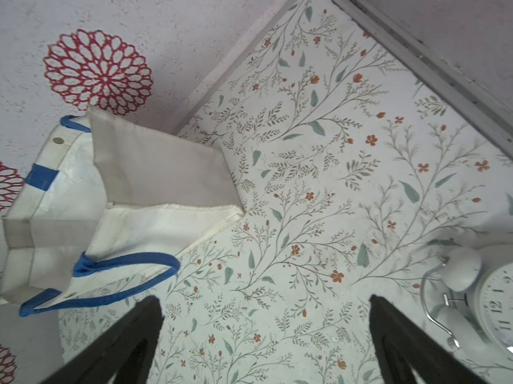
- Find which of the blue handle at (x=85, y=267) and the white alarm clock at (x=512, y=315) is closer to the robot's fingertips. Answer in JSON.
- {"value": "blue handle"}
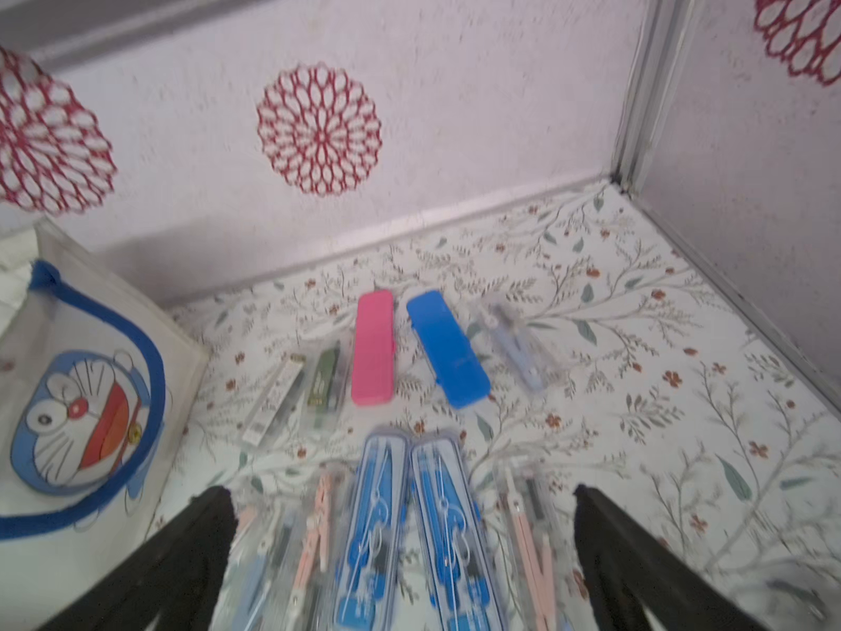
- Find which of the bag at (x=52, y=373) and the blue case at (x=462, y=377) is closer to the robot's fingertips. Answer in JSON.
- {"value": "blue case"}
